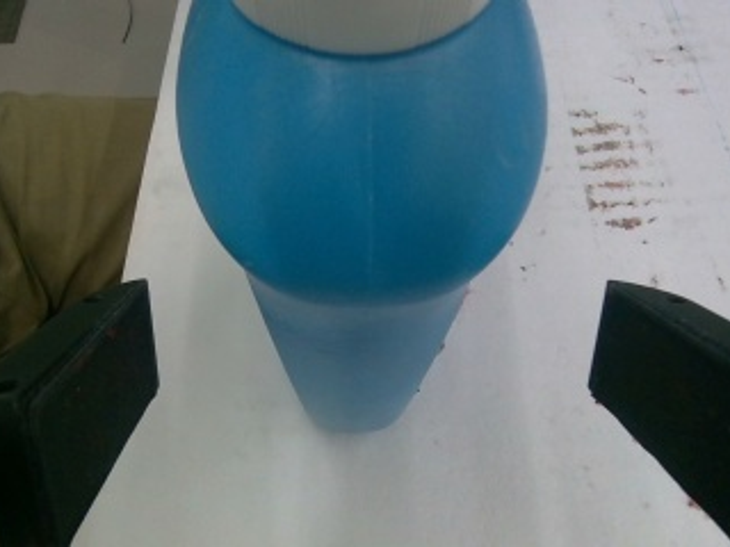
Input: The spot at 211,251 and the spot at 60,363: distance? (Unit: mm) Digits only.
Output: 173
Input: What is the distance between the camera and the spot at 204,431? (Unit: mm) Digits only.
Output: 199
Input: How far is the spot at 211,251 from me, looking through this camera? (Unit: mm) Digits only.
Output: 232
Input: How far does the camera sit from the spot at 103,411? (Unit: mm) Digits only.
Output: 72
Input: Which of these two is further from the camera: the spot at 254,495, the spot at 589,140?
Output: spot at 589,140
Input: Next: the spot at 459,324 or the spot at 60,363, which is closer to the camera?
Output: spot at 60,363
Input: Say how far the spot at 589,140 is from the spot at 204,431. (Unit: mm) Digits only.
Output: 235
